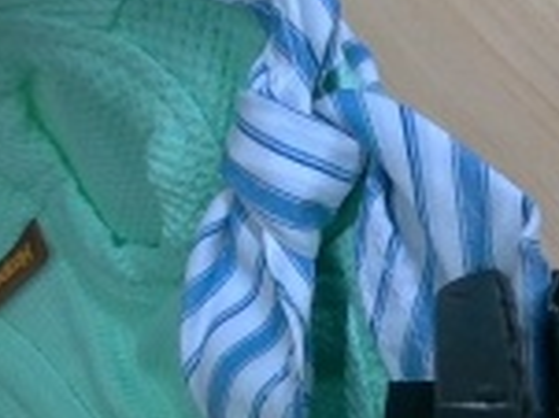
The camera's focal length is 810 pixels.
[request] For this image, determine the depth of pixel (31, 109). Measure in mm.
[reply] 181
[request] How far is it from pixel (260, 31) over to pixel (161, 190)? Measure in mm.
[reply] 46
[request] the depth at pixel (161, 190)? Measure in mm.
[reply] 154
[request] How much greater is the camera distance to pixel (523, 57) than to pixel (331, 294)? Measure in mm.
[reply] 196
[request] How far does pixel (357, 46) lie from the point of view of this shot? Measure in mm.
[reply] 115
